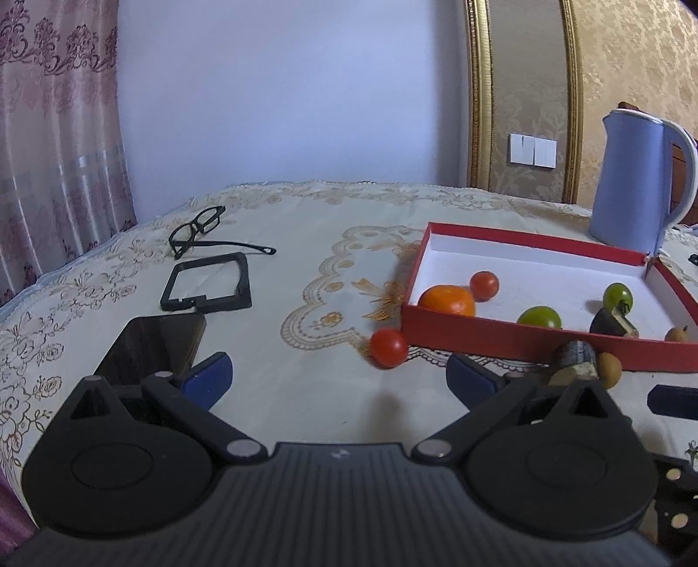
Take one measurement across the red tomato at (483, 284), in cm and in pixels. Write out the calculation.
Real span ≈ 2.7 cm
Edge pixels: (478, 271), (490, 299)
Span in pixels = √((490 − 478)² + (299 − 271)²) = 30 px
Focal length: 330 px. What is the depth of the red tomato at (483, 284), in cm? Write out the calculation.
Distance = focal length × real span ÷ span in pixels = 330 × 2.7 ÷ 30 = 29.7 cm
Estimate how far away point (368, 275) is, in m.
0.33
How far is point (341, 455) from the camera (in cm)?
6.0
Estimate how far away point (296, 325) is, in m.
0.26
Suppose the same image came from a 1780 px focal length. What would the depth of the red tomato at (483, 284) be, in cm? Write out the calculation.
Distance = focal length × real span ÷ span in pixels = 1780 × 2.7 ÷ 30 = 160.2 cm
